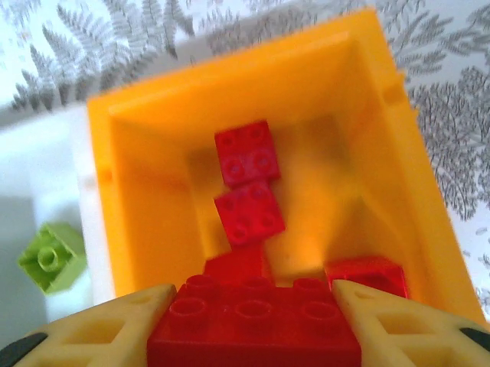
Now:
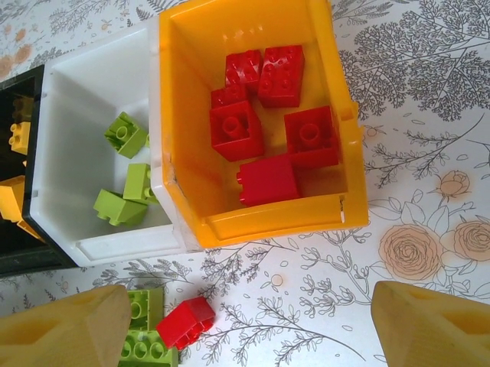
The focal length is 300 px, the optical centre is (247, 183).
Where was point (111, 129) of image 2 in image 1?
[28, 250]
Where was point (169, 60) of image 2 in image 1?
[119, 203]
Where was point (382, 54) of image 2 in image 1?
[436, 133]
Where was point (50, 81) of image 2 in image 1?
out of view
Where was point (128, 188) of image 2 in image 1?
out of view
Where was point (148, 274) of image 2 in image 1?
out of view
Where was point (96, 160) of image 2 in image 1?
[10, 303]
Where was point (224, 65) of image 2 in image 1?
[202, 145]
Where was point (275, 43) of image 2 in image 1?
[281, 116]
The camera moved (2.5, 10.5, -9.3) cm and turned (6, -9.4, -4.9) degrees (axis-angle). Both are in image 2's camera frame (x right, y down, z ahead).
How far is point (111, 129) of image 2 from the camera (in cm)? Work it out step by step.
In image 1: (28, 250)
Lens distortion: small
With the camera's turn undone = (28, 250) rotated by (-6, 9.4, 4.9) degrees = (86, 260)
Parallax in y = 260 - 129 = 131 px
Pixels from centre = 260 - 183 = 77 px
Depth = (focal length · move down - pixels from centre · move ahead) / parallax = (300 · 10.5 - 77 · (-9.3)) / 131 = (3150 - (-716.1)) / 131 = 3866.1 / 131 = 29.5 cm
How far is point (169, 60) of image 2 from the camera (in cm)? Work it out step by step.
In image 1: (119, 203)
Lens distortion: small
With the camera's turn undone = (119, 203) rotated by (-6, 9.4, 4.9) degrees = (170, 224)
Parallax in y = 224 - 60 = 164 px
Pixels from centre = 224 - 183 = 41 px
Depth = (focal length · move down - pixels from centre · move ahead) / parallax = (300 · 10.5 - 41 · (-9.3)) / 164 = (3150 - (-381.3)) / 164 = 3531.3 / 164 = 21.5 cm
